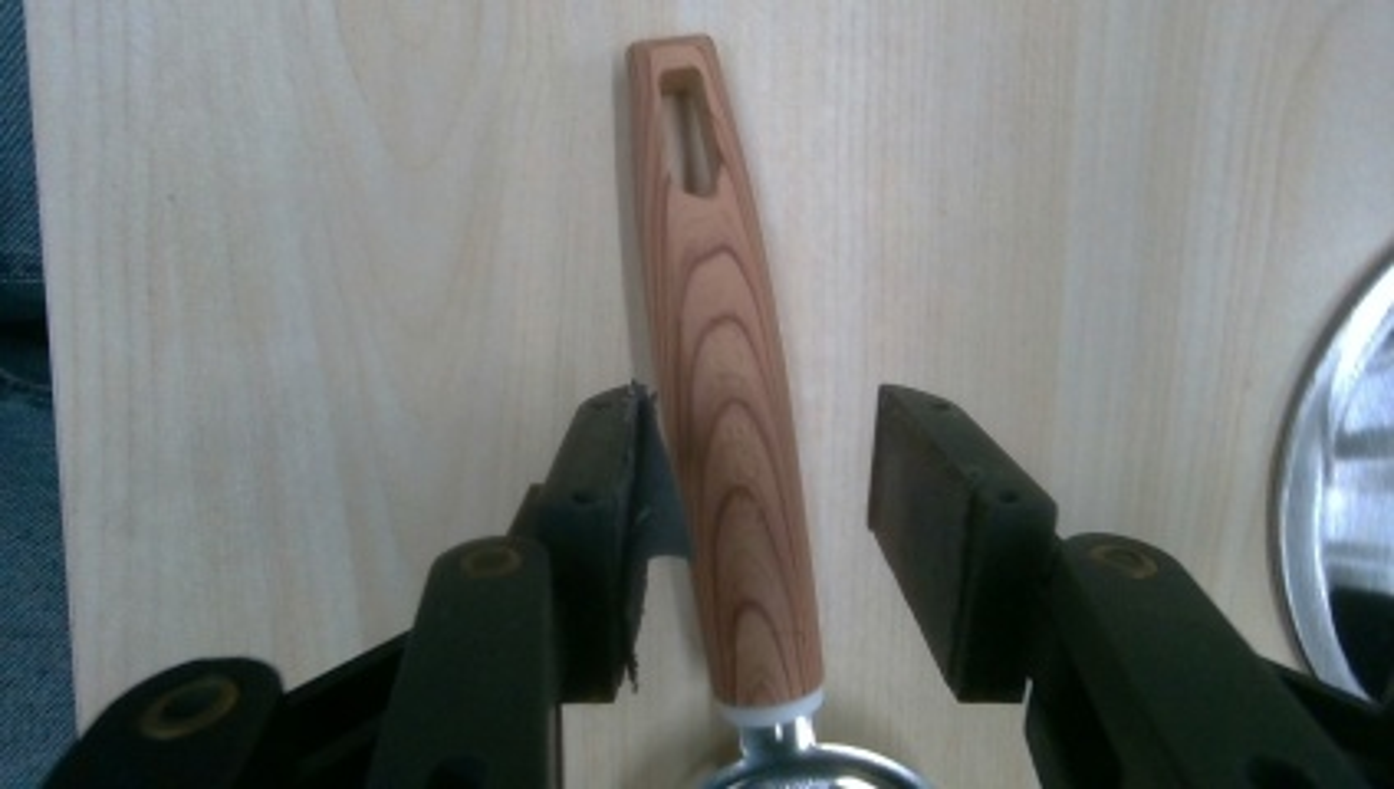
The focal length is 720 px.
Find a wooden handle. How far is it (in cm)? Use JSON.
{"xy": [715, 320], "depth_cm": 12.1}
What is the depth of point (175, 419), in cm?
12.9
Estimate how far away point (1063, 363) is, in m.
0.154
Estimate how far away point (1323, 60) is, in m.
0.152
